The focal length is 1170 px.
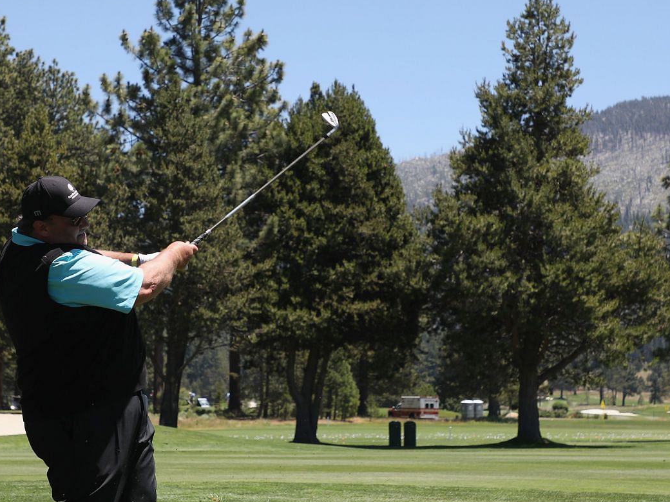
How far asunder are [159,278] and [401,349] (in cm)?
4523

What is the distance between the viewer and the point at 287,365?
2098 inches

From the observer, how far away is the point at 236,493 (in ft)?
55.8

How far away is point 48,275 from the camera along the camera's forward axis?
599 cm

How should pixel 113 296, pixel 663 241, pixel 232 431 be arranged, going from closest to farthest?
1. pixel 113 296
2. pixel 663 241
3. pixel 232 431

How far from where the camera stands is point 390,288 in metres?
49.7

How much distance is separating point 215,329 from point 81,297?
43.8 meters

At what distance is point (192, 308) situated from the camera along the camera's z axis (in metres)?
49.0

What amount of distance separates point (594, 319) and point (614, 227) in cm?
514

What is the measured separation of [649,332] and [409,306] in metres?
10.2

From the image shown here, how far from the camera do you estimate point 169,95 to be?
51.9 meters

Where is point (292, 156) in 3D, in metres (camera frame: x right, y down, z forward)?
(-1.89, -4.20, 51.91)

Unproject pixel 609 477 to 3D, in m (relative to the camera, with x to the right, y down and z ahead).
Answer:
(5.53, 4.56, 23.37)

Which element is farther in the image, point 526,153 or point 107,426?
point 526,153

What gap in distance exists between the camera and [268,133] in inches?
2222

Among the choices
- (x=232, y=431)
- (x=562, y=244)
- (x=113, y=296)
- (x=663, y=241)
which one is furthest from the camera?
(x=232, y=431)

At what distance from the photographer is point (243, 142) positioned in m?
58.9

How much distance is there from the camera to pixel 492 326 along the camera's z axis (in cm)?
4909

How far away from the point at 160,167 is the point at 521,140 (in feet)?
50.6

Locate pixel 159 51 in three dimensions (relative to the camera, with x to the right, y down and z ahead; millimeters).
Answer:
(-8488, -9671, 57039)

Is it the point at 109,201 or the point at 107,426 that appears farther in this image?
the point at 109,201

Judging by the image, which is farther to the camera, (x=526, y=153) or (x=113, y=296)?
(x=526, y=153)

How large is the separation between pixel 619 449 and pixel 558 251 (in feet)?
31.5
